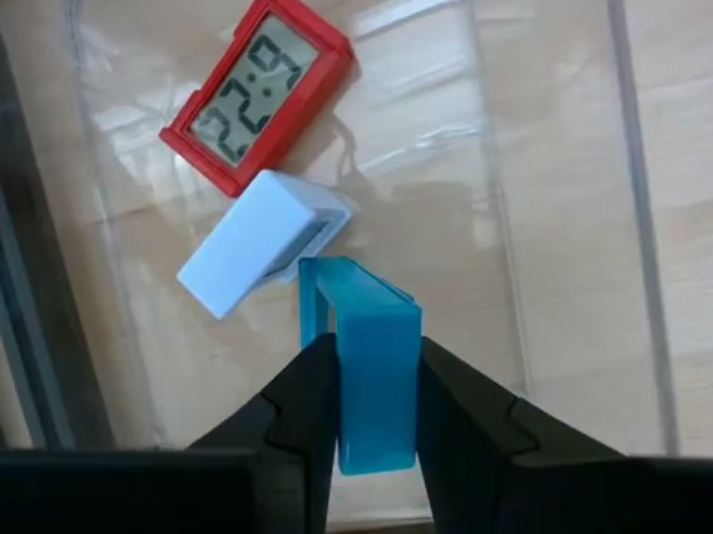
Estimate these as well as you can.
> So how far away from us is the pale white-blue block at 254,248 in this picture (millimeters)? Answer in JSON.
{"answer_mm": 112}
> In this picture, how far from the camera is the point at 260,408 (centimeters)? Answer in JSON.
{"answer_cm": 6.9}
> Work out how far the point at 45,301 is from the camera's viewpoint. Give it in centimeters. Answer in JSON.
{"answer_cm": 17.9}
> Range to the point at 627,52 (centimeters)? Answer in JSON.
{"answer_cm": 15.6}
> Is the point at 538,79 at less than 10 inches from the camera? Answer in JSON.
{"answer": true}
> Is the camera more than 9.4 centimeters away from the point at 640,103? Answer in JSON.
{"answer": true}
